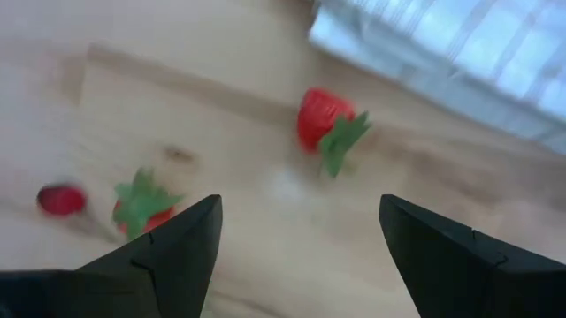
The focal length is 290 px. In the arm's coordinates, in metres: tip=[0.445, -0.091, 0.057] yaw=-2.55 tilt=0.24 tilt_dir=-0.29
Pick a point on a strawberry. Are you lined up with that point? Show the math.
Strawberry: pixel (62, 199)
Where the gripper would land: (314, 172)
Error right in the image ≈ -0.151 m
Error up in the image ≈ -0.018 m
Image right, in the arm's axes = (cos(yaw), sin(yaw)) = (cos(-2.55), sin(-2.55)) = (-0.830, -0.558)
Image up, in the arm's axes = (-sin(yaw), cos(yaw)) = (0.558, -0.830)
Move = error right × image right + error up × image up = -0.151 × (-0.830, -0.558) + (-0.018) × (0.558, -0.830) = (0.115, 0.099) m
Target = tip + move = (0.445, -0.091) + (0.115, 0.099) = (0.560, 0.008) m
Distance to move = √(0.115² + 0.099²) = 0.152 m
Lined up (within 0.02 m)? 0.152 ≥ 0.02, so no
